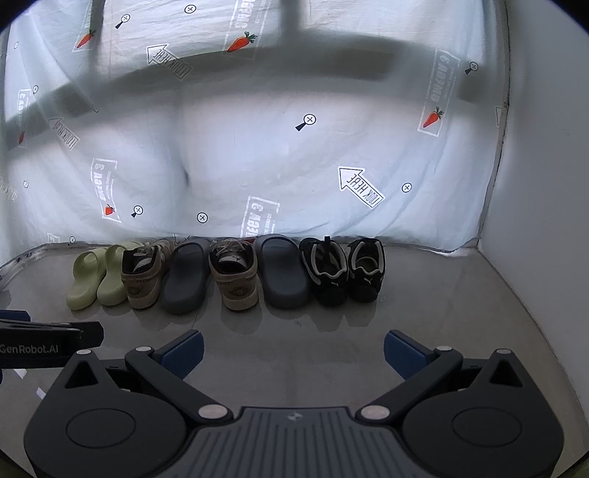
Q: Is the sneaker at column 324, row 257 over 20 centimetres wide?
A: no
Q: What should the robot do to move the dark grey-blue slide at column 285, row 279 to where the sneaker at column 324, row 257 is? Give the distances along the camera's left/right, up/down and forward/back. A rough figure will do.
A: right: 8 centimetres / up: 5 centimetres / back: 1 centimetre
